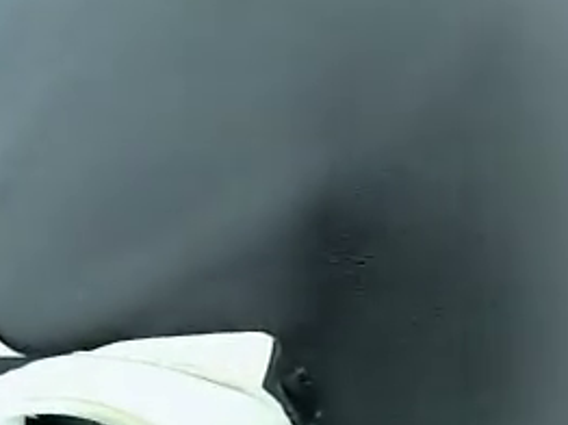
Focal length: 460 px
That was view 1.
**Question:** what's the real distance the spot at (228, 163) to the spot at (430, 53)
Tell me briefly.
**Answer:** The distance is about 11.0 centimetres.

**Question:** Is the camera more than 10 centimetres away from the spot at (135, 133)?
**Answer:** yes

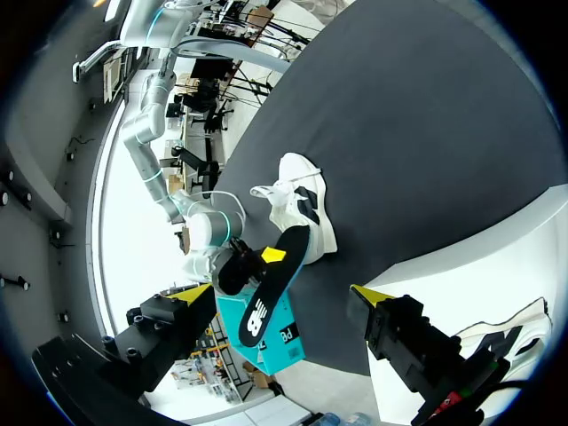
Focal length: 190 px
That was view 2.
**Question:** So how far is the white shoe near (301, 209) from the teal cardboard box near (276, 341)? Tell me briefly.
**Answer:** I'd say 43.5 centimetres.

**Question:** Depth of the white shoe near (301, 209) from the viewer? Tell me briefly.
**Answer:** Roughly 41.0 centimetres from the viewpoint.

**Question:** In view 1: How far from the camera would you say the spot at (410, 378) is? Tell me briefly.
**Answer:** The camera is 17.7 centimetres from the spot at (410, 378).

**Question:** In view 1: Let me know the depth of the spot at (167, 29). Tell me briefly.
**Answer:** Close to 21.4 centimetres.

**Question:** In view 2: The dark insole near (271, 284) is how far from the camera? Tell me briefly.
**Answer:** 28.9 centimetres from the camera.

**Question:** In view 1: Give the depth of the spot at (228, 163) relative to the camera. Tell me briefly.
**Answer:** I'd estimate 19.8 centimetres.

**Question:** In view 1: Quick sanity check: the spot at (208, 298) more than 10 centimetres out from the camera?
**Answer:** yes

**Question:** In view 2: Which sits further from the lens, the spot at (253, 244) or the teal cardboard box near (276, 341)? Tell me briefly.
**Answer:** The spot at (253, 244) is further away.

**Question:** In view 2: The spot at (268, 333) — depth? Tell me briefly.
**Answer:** Depth: 51.0 centimetres.

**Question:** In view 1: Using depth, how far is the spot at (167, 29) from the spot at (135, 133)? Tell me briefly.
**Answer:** They're about 5.8 centimetres apart.

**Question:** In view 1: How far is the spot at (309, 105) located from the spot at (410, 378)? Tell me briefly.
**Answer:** 12.6 centimetres or so.

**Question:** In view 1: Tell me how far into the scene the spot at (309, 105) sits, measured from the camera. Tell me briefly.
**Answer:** Estimated at 20.2 centimetres.

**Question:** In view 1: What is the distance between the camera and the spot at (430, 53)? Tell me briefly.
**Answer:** 20.6 centimetres from the camera.

